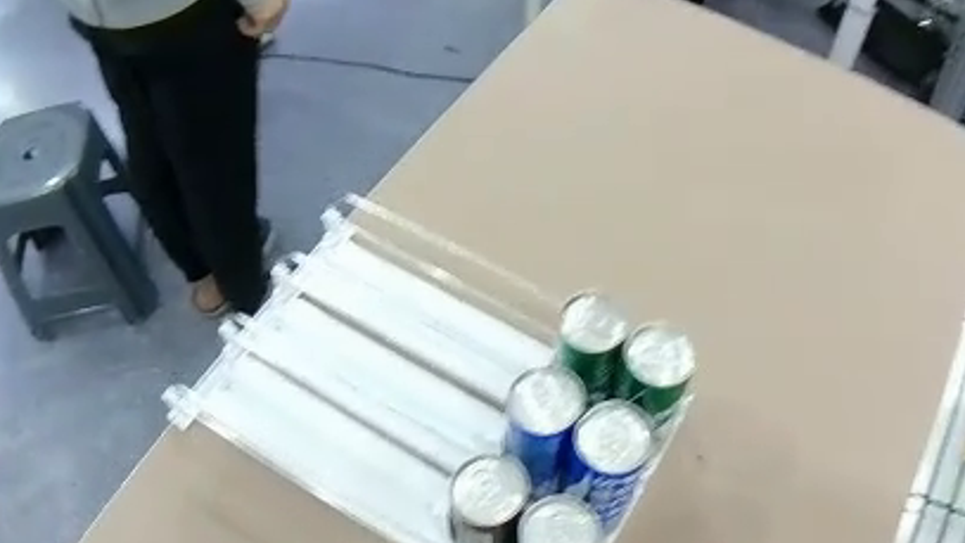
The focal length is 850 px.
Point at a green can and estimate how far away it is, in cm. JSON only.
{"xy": [657, 354], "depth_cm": 59.8}
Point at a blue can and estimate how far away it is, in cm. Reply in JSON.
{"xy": [546, 401], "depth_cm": 57.3}
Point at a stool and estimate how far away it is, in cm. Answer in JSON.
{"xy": [41, 183], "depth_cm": 144.4}
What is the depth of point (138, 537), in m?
0.65
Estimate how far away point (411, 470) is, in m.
0.69
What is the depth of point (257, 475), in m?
0.68
